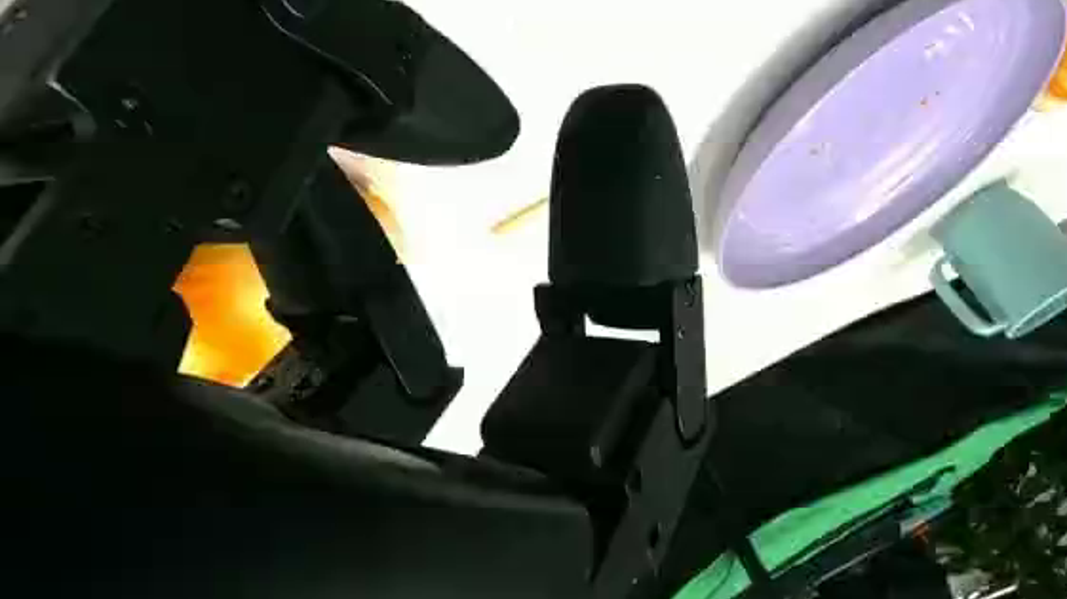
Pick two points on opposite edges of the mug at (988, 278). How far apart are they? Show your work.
True size ≈ 9.3 cm
Opposite edges: (951, 311), (1052, 222)
Size in pixels = sqrt((1052 - 951)^2 + (311 - 222)^2) = 135 px
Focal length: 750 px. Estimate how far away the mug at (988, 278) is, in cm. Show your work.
Distance = focal length * true size / size in pixels = 750 * 9.3 / 135 = 51.7 cm
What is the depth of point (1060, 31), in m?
0.334
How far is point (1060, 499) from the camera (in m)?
3.607
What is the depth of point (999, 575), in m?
3.878
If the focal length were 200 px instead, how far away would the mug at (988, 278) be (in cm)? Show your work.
Distance = focal length * true size / size in pixels = 200 * 9.3 / 135 = 13.8 cm
